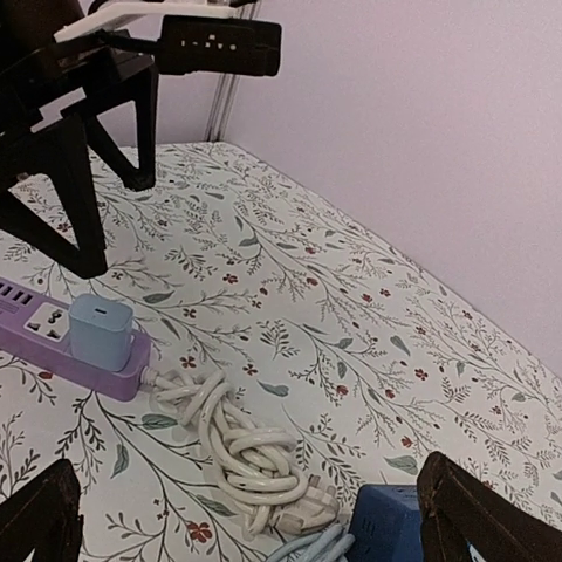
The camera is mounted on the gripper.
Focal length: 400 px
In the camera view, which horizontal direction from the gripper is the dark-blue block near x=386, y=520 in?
right
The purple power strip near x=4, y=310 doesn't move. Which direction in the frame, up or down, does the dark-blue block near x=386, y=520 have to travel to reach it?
up
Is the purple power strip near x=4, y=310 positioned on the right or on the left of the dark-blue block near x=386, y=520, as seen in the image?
left
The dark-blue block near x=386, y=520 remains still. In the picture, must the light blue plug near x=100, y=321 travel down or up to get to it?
down
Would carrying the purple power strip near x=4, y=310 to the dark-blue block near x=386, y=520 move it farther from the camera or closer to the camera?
closer
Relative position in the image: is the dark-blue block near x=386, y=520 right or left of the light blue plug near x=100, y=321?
right
